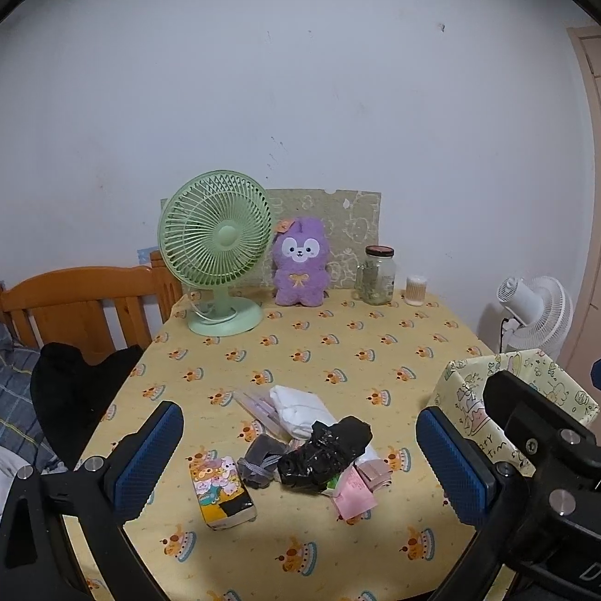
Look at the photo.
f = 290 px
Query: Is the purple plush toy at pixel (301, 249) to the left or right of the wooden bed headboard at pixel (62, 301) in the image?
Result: right
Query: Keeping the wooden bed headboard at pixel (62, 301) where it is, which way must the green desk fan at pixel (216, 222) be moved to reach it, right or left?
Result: left
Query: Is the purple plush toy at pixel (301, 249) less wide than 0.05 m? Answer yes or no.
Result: no
